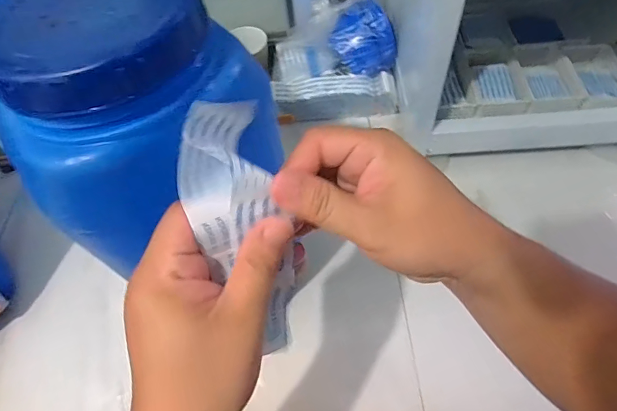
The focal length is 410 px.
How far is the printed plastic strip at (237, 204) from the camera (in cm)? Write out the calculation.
Endpoints: (206, 101), (267, 354)
Actual size ≈ 15.4 cm
Apparent size = sqrt((267 - 206)^2 + (354 - 101)^2) = 260 px
Depth = focal length * actual size / apparent size = 410 * 15.4 / 260 = 24.3 cm
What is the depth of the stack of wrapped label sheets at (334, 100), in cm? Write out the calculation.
Endpoints: (275, 102), (396, 91)
Actual size ≈ 20.5 cm
Apparent size = sqrt((396 - 275)^2 + (102 - 91)^2) = 121 px
Depth = focal length * actual size / apparent size = 410 * 20.5 / 121 = 69.5 cm
